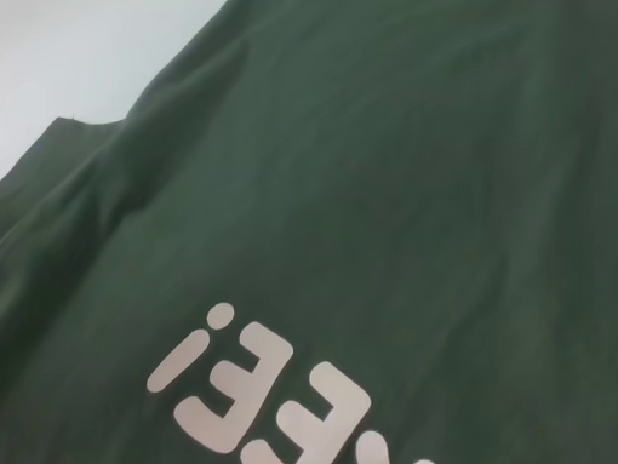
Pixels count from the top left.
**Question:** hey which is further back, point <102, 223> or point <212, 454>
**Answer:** Point <102, 223>.

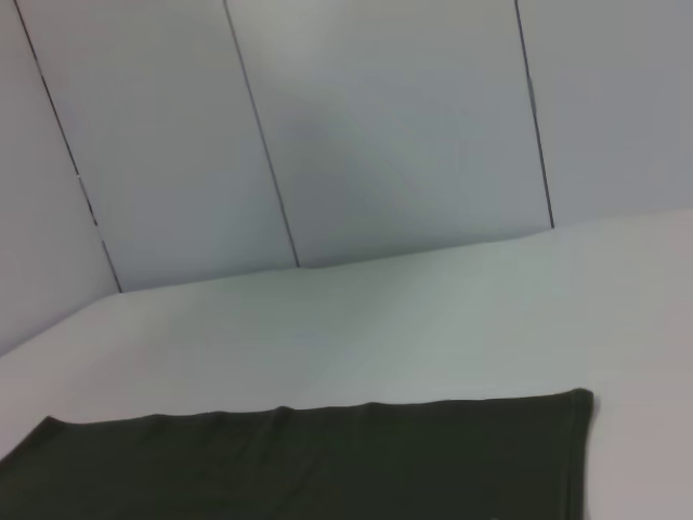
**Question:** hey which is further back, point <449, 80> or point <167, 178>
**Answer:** Point <167, 178>.

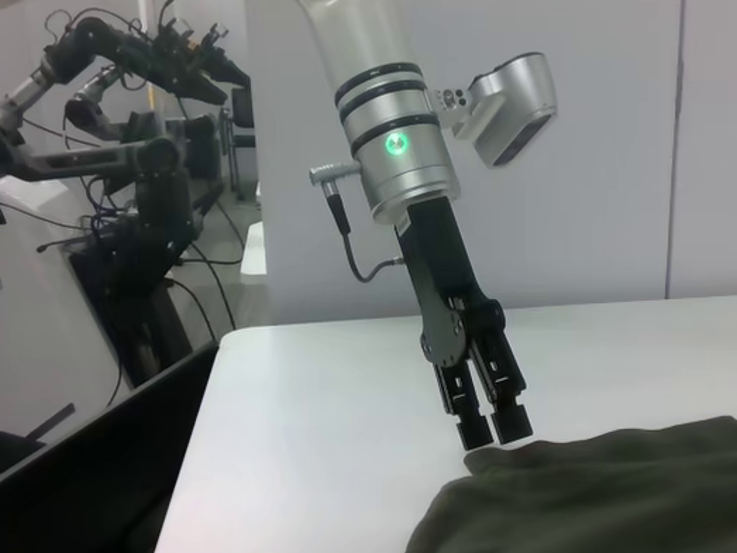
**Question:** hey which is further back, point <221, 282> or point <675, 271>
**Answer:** Point <221, 282>.

